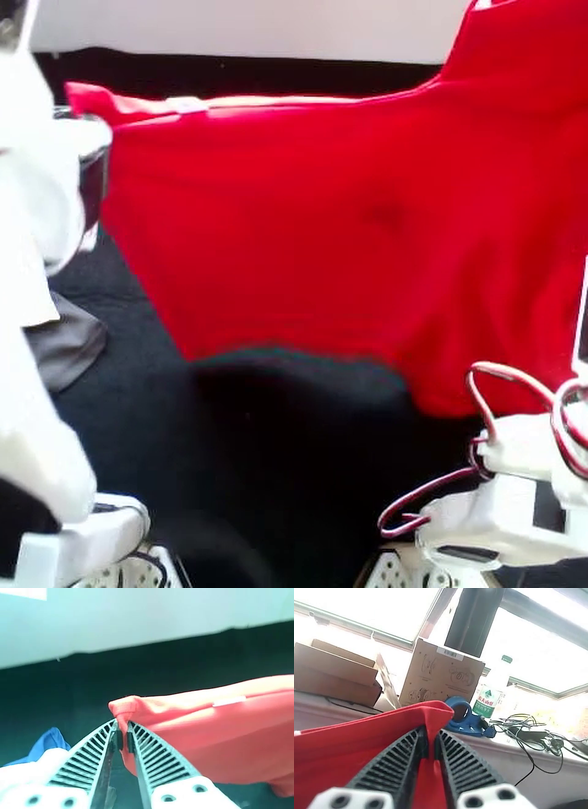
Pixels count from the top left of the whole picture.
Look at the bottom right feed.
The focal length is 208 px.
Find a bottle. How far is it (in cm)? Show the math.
Position in the image: (489, 696)
Endpoints: (485, 681), (503, 690)
Apparent size = sqrt((503 - 485)^2 + (690 - 681)^2) = 20 px
Physical size: about 5.7 cm
Depth = focal length * physical size / apparent size = 208 * 5.7 / 20 = 59.3 cm
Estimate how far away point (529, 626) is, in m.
0.858
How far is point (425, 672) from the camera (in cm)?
50.2
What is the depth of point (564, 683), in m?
1.093
